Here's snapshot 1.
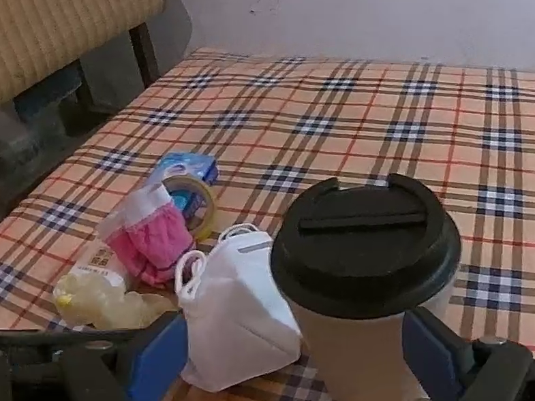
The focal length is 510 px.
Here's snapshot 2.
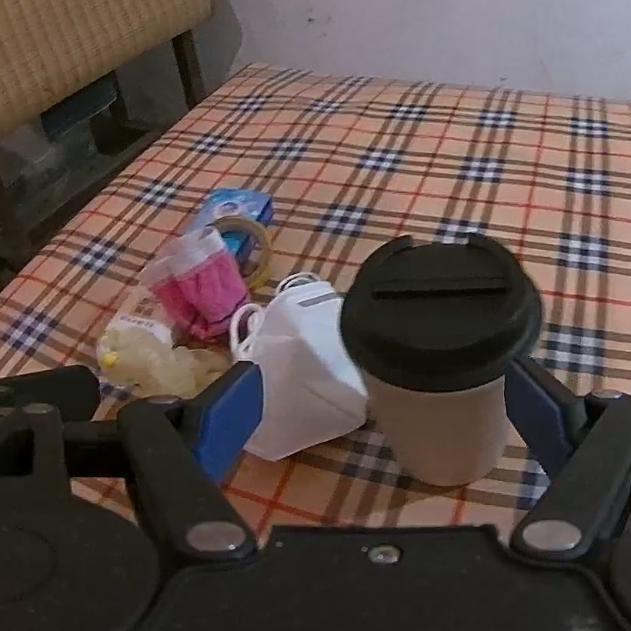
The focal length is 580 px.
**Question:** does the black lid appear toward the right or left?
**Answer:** right

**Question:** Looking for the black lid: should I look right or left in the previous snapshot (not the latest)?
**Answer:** right

